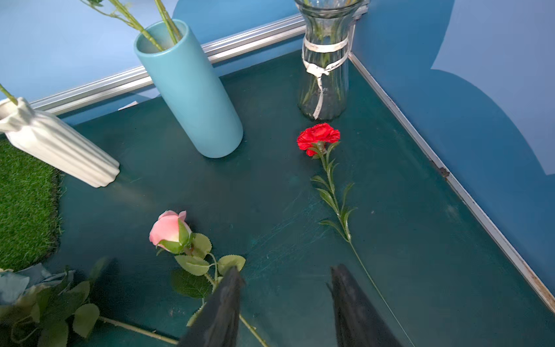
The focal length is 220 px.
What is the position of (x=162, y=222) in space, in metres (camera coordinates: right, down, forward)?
(-0.177, 0.068, 0.349)

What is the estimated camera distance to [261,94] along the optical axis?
0.512 m

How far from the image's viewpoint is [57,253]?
39.7 centimetres

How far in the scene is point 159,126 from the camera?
1.653ft

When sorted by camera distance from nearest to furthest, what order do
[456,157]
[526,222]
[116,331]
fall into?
[526,222]
[116,331]
[456,157]

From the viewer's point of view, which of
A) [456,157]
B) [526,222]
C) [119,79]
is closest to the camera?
[526,222]

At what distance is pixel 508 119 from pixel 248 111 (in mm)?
427

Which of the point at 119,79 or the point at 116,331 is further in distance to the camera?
the point at 119,79

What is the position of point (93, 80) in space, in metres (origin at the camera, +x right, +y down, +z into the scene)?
(-0.394, -0.187, 0.468)

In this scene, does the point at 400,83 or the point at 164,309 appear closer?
the point at 164,309

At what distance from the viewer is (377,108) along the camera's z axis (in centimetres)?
45.4

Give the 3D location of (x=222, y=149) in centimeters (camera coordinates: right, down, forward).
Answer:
(-10.3, -4.3, 41.2)

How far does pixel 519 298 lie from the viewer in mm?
291

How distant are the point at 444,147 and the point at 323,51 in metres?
0.269

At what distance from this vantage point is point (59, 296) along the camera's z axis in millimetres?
328

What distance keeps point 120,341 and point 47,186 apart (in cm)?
32.8

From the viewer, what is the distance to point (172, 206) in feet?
1.349

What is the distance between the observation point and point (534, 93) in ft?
0.769

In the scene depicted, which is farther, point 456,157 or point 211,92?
point 456,157

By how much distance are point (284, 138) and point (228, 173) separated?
0.129 meters

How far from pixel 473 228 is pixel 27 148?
26.40 inches

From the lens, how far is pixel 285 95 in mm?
500

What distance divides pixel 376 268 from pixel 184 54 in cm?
37.9
